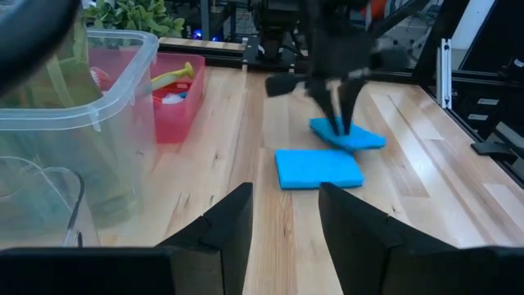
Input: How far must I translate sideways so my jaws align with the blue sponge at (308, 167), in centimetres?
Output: Right by 4.6 centimeters.
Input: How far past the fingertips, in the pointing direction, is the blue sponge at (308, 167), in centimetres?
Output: 21.5 centimeters.
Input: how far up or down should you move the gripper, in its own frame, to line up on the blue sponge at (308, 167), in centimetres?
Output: Down by 8.2 centimeters.
